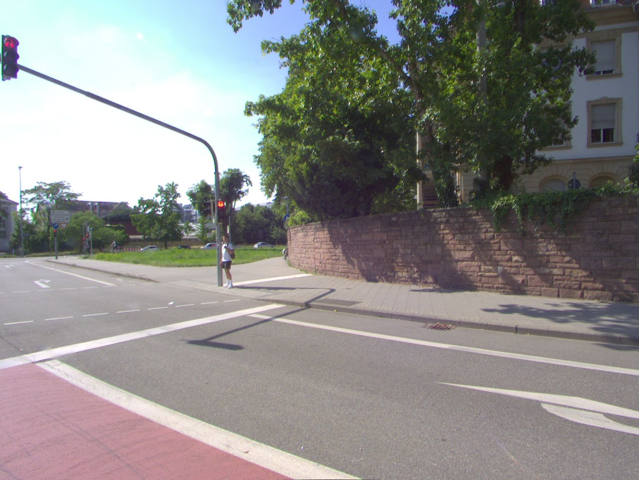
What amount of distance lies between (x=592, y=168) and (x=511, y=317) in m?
23.6

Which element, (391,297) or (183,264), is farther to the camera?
(183,264)

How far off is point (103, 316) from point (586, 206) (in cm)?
1135

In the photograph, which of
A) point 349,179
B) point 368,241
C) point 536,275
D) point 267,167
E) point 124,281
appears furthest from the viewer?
point 267,167

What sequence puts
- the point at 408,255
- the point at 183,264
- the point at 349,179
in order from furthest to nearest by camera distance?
1. the point at 183,264
2. the point at 349,179
3. the point at 408,255

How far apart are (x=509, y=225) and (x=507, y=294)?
5.85 ft

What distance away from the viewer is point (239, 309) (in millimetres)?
9771

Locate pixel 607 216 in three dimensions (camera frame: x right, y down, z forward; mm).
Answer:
(6613, -525, 8848)

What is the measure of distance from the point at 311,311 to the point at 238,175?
1826 inches

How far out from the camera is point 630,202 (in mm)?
8597

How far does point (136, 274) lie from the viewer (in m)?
20.4

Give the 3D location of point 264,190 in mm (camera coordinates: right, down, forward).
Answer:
(-5419, -4699, 39273)

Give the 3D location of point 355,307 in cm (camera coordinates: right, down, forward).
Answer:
(85, 155, 926)

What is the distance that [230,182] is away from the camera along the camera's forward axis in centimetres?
5315

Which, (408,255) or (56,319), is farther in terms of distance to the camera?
(408,255)

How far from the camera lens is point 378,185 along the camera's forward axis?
15567 millimetres

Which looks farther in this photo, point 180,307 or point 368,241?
point 368,241

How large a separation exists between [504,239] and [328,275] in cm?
833

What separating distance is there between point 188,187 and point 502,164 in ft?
153

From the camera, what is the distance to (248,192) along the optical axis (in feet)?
179

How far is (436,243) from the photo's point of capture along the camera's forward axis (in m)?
12.0

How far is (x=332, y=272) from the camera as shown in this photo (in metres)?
16.8

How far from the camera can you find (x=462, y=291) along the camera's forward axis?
1110 centimetres
